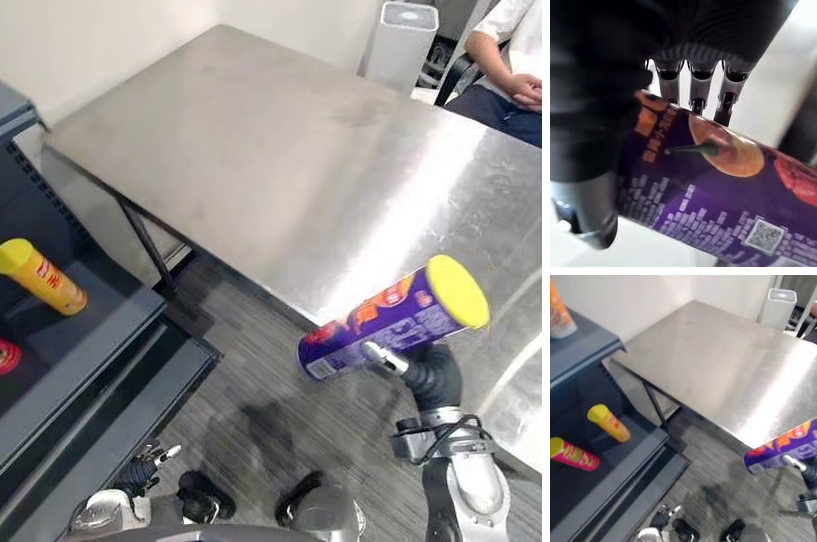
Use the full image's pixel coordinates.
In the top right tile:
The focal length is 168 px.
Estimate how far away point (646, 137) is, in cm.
8.6
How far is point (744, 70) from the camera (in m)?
0.099
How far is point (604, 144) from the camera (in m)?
0.059
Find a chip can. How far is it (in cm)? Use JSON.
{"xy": [731, 189], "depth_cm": 8.4}
